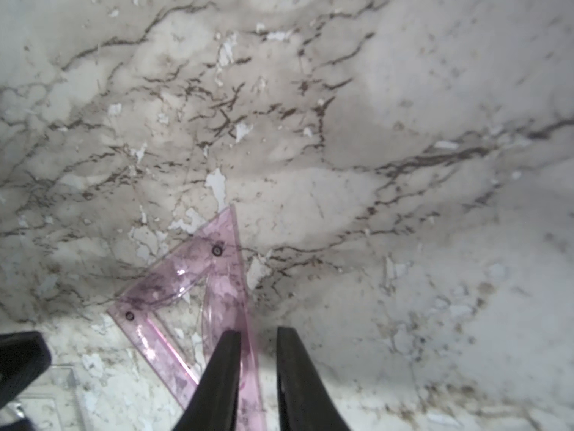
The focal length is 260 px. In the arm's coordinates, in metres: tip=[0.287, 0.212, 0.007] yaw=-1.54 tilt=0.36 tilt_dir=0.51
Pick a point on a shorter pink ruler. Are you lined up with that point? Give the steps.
Shorter pink ruler: pixel (209, 257)
Spot straight below the gripper: (256, 338)
Offset right in the image ≈ -0.018 m
Offset up in the image ≈ 0.030 m
Image right, in the arm's axes = (cos(yaw), sin(yaw)) = (cos(-1.54), sin(-1.54)) = (0.031, -1.000)
Image up, in the arm's axes = (-sin(yaw), cos(yaw)) = (1.000, 0.031)
Move = offset right * image right + offset up * image up = -0.018 * (0.031, -1.000) + 0.030 * (1.000, 0.031) = (0.029, 0.019) m
Target = tip + move = (0.287, 0.212) + (0.029, 0.019) = (0.316, 0.231) m
Length of the move = sqrt(0.029^2 + 0.019^2) = 0.035 m
Lined up (within 0.02 m)? 0.035 >= 0.02, so no
